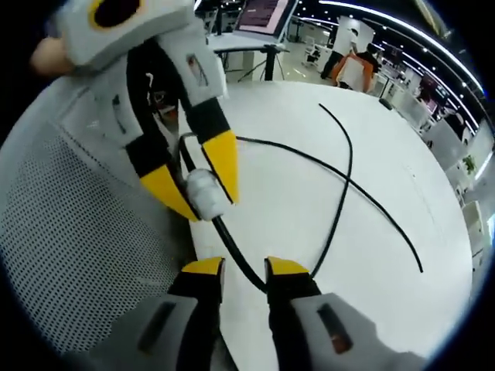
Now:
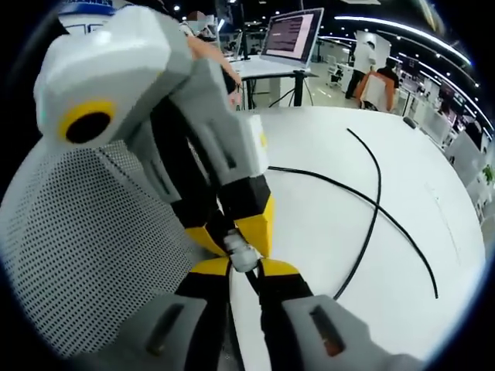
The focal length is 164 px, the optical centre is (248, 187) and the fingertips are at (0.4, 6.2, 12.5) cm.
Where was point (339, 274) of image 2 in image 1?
[314, 248]
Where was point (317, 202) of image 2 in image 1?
[286, 173]
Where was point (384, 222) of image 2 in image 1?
[355, 195]
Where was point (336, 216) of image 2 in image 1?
[305, 187]
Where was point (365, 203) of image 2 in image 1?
[335, 176]
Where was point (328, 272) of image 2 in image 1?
[300, 244]
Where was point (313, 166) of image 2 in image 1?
[283, 138]
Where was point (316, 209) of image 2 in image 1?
[285, 180]
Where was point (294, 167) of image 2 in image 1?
[262, 138]
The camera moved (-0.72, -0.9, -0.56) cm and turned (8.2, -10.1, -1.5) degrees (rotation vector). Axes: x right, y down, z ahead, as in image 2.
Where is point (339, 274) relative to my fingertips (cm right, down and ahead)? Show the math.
Match in image 1: (314, 248)
Lens distortion: too large to triangulate
Estimated depth: about 17.7 cm
Right of the camera: about 12.5 cm
Down from the camera: about 12.1 cm
From the fingertips = (right, down, depth) - fingertips = (12.5, 12.1, 17.7) - (0.4, 6.2, 12.5) = (12.1, 5.9, 5.2) cm
Between the fingers? no
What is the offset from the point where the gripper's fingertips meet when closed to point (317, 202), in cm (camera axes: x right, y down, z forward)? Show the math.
Match in image 1: (286, 173)
Lens distortion: small
Corrected for the turn = (286, 173) rotated by (-8.2, 10.1, 1.5) degrees = (318, 198)
Disparity in y = 198 - 202 = -4 px, too small to triangulate
Estimated depth: about 25.8 cm
Right of the camera: about 11.6 cm
Down from the camera: about 2.6 cm
From the fingertips = (right, down, depth) - fingertips = (11.6, 2.6, 25.8) - (0.4, 6.2, 12.5) = (11.2, -3.6, 13.3) cm
Between the fingers? no
